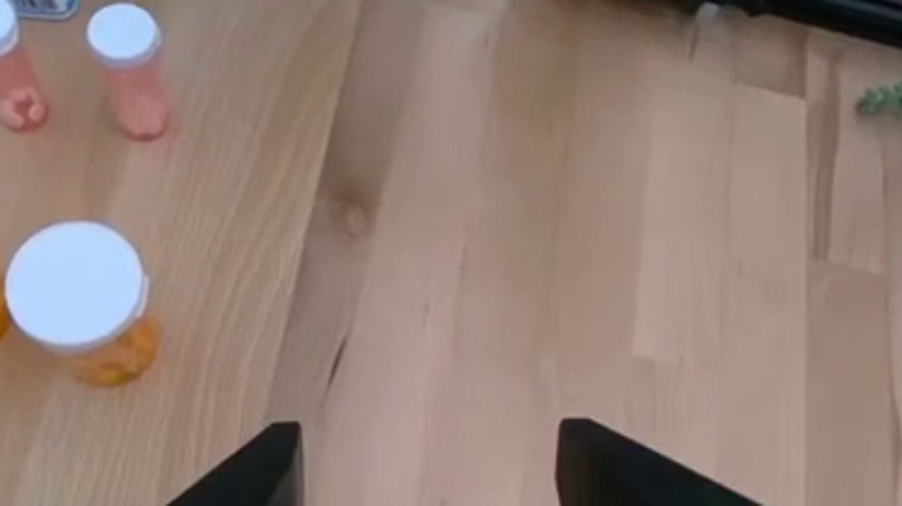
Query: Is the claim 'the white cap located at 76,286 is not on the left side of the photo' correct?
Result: no
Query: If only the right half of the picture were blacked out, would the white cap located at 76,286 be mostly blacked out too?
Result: no
